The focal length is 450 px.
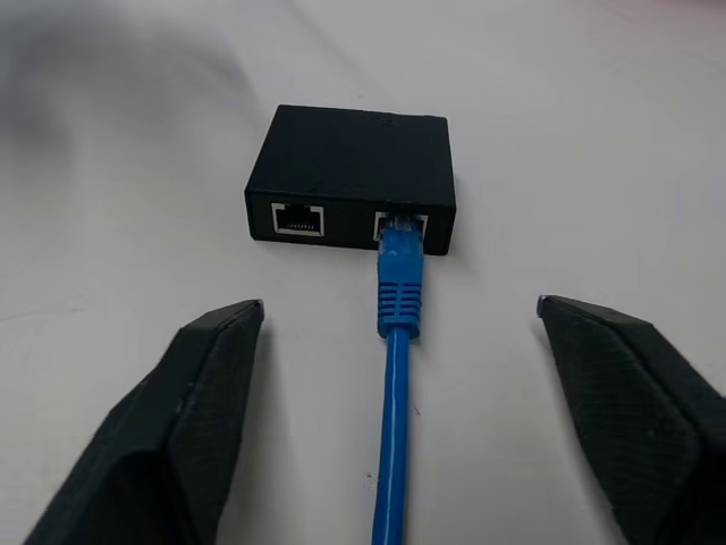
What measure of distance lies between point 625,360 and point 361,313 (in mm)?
60

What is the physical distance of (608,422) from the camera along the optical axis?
7.3cm

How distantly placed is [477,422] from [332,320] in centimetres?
4.1

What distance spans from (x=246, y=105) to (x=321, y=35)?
0.073 m

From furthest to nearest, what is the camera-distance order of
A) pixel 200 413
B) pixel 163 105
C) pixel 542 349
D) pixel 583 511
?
pixel 163 105, pixel 542 349, pixel 583 511, pixel 200 413

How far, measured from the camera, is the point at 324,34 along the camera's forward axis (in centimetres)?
22.1

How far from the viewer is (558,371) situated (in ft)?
0.332

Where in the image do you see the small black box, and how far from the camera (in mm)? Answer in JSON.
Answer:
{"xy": [351, 153], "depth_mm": 128}

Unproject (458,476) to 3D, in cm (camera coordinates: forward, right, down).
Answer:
(8.9, 2.0, 4.1)

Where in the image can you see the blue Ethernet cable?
(393, 454)

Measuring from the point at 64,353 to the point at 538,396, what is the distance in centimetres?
10.8

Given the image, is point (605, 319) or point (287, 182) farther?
point (287, 182)

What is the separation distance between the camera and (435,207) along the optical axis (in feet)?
0.378

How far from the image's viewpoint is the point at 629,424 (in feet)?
0.222

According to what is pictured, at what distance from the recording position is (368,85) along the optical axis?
191mm

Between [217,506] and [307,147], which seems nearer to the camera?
[217,506]

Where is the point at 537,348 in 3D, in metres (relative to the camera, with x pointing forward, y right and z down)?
(0.108, 0.044, 0.018)

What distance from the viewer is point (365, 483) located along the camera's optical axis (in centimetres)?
8.8

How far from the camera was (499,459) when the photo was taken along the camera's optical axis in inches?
3.58
